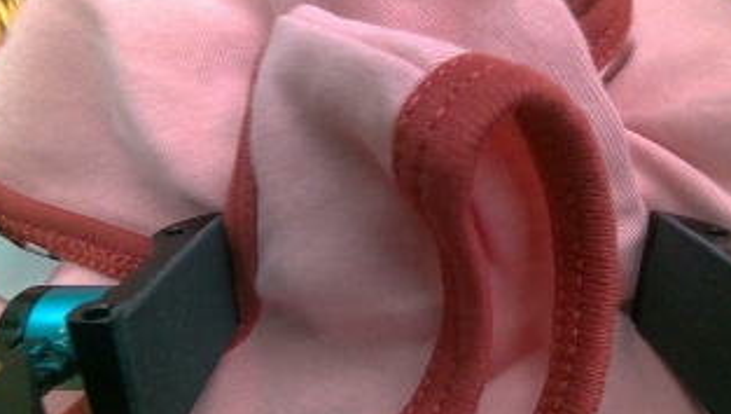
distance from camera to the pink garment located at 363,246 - 97mm
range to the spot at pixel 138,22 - 104mm
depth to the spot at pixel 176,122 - 107mm
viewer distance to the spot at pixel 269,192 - 91mm
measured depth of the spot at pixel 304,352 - 89mm
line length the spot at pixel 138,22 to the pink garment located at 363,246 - 63mm
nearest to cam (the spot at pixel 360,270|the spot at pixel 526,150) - the spot at pixel 526,150
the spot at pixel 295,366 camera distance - 89mm
